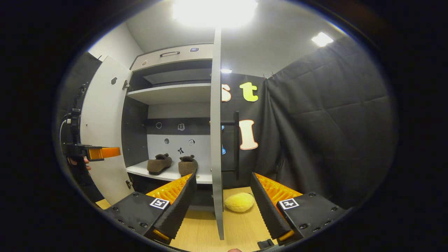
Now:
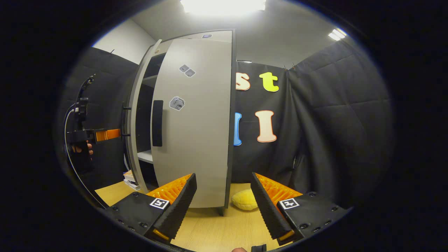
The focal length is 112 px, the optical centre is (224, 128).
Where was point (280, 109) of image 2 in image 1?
[260, 118]
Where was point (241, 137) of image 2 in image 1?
[225, 146]
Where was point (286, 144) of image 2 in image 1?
[267, 150]
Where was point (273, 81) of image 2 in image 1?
[253, 91]
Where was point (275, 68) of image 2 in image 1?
[255, 77]
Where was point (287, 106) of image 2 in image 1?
[266, 114]
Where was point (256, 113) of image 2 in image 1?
[237, 123]
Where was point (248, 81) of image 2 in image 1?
[229, 92]
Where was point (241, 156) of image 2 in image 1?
[226, 164]
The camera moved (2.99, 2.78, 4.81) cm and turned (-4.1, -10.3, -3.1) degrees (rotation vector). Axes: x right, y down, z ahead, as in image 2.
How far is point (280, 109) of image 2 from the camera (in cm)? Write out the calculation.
Same point in image 1: (260, 118)
Lens distortion: too large to triangulate
Depth ≈ 91.0 cm
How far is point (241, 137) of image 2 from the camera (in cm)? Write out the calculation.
Same point in image 1: (225, 146)
Lens distortion: small
With the camera's turn undone = (225, 146) rotated by (4.1, 10.3, 3.1) degrees = (245, 139)
Parallax in x = 245 − 241 = 4 px, too small to triangulate
Depth ≈ 90.6 cm
